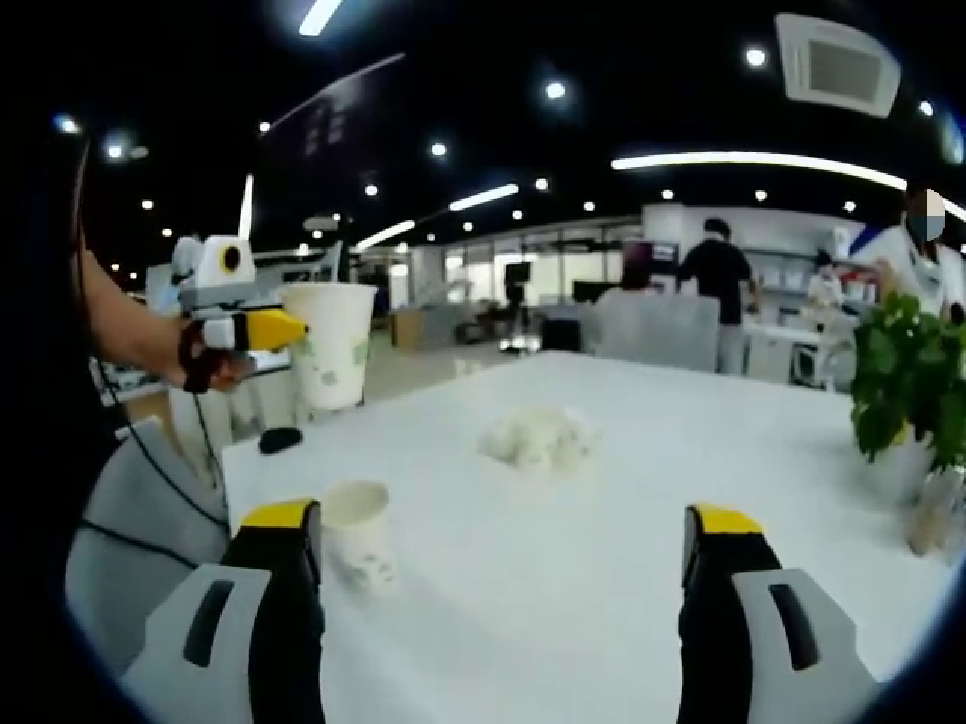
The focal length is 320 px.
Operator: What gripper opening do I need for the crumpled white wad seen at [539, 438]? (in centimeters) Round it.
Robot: 10 centimeters
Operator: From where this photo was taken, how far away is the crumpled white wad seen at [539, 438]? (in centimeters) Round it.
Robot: 43 centimeters
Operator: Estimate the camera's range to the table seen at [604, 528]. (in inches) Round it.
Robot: 12 inches
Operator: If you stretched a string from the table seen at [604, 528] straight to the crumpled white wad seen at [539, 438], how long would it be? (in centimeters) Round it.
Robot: 15 centimeters
